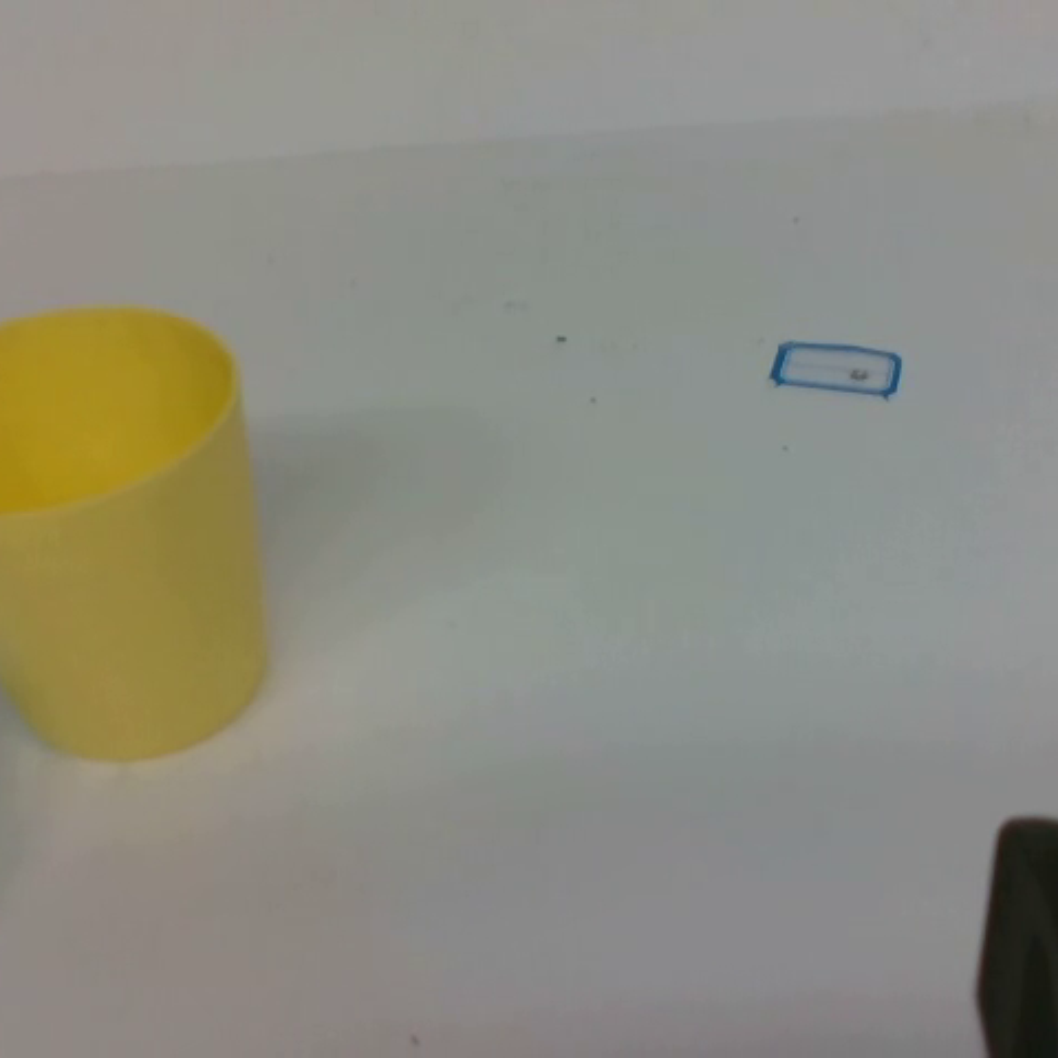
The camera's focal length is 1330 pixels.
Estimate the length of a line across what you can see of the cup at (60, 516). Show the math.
True size ≈ 10.6 cm
Opposite edges: (38, 315), (87, 757)
Size in pixels = √((87 − 38)² + (757 − 315)²) = 445 px
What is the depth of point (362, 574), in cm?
37.0
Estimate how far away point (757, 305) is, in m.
0.46
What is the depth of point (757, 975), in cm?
27.4
